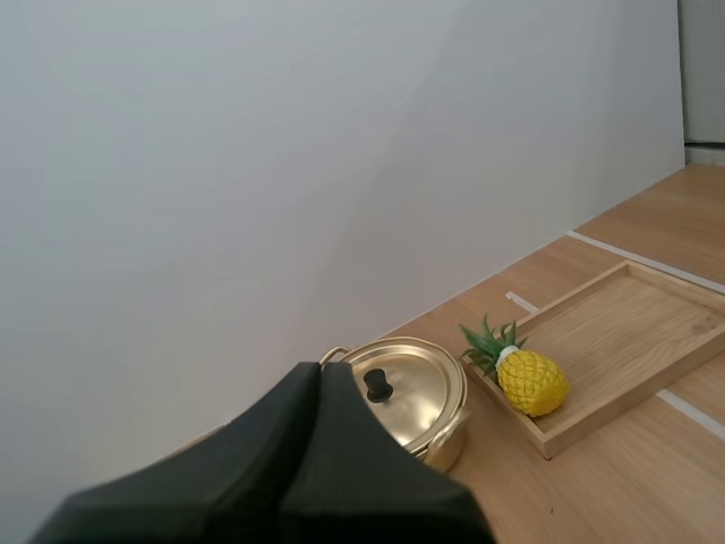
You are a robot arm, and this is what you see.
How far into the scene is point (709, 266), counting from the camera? 54.4 cm
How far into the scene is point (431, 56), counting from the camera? 55.1 cm
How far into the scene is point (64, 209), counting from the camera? 47.8 cm
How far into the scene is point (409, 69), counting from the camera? 54.9 cm
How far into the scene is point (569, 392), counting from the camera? 45.8 cm
